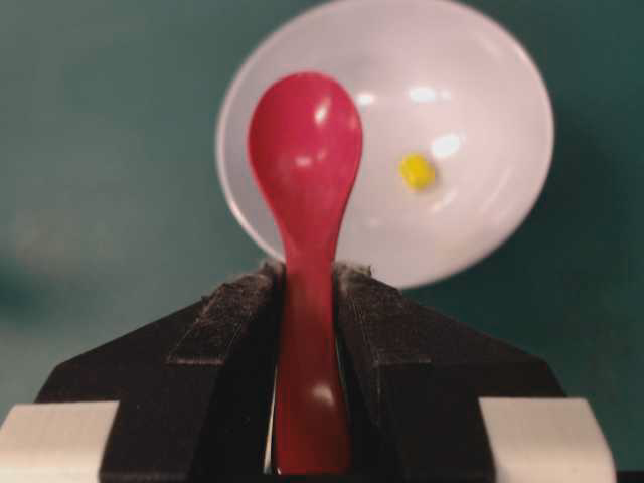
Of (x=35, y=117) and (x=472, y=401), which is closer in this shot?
(x=472, y=401)

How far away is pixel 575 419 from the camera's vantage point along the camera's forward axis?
0.07 metres

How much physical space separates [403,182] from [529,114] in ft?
0.24

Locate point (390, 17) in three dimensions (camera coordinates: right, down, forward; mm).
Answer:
(37, -117, 327)

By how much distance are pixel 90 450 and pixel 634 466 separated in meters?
0.29

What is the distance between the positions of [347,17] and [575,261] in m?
0.17

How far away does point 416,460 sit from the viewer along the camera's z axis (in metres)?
0.08

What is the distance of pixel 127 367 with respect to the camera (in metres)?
0.08

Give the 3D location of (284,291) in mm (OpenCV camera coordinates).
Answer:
(-7, 9, 141)

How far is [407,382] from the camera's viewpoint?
3.11 inches

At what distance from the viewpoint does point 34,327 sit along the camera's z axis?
36.2 centimetres

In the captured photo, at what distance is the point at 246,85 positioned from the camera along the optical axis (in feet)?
1.07

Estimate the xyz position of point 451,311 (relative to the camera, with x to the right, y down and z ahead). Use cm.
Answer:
(6.8, 3.1, 33.3)

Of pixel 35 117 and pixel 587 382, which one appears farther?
pixel 35 117

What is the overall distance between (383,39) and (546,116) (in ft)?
0.32

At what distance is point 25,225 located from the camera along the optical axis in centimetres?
38.4

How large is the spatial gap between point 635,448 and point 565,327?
0.06 metres

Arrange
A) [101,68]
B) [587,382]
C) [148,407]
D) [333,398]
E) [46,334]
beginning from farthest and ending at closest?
[101,68] > [46,334] > [587,382] > [333,398] > [148,407]

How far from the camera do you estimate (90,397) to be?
77 mm

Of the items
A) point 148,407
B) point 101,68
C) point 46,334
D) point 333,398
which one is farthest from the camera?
point 101,68

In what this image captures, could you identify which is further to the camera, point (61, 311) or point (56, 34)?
point (56, 34)

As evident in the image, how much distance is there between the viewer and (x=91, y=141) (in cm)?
39.7

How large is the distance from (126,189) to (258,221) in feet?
0.40
